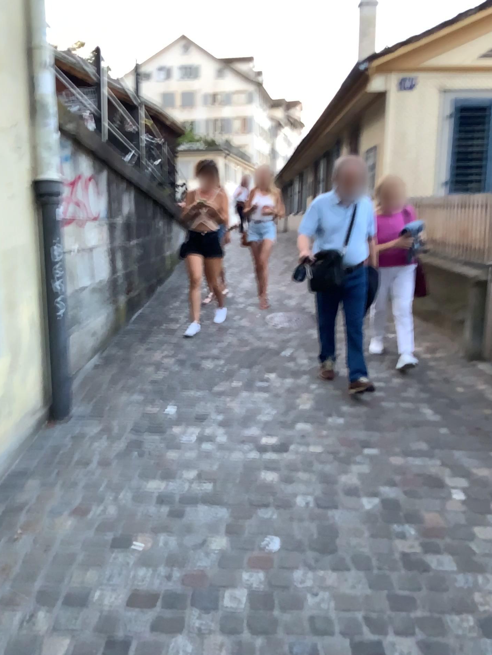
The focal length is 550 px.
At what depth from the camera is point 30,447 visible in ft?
9.32

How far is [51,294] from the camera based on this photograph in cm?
313

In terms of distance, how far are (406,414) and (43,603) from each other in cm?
239

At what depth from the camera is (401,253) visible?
4.41m

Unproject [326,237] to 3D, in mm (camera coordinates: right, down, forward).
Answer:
(549, -613, 3754)

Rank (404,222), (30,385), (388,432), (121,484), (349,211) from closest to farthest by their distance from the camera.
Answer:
(121,484)
(30,385)
(388,432)
(349,211)
(404,222)

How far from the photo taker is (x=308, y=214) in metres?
3.88

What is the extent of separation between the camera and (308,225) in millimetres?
3853

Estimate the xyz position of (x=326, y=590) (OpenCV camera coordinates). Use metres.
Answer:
(0.28, 0.91, 1.92)

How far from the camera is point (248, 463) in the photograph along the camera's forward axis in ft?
9.08

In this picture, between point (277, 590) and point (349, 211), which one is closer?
point (277, 590)

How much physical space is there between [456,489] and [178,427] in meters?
1.49

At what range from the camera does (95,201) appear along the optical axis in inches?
167

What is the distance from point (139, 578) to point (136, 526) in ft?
1.00

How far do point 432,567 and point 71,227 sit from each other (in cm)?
295

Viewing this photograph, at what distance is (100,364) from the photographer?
13.7 ft

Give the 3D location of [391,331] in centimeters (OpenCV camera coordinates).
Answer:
(117, 3, 443)

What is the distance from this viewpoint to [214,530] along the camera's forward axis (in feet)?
7.29

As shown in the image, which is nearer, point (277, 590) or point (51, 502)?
point (277, 590)

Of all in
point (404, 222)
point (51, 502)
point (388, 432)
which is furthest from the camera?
point (404, 222)

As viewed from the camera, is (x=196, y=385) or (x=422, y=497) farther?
(x=196, y=385)

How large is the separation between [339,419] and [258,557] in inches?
55.2

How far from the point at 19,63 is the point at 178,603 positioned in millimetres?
2586
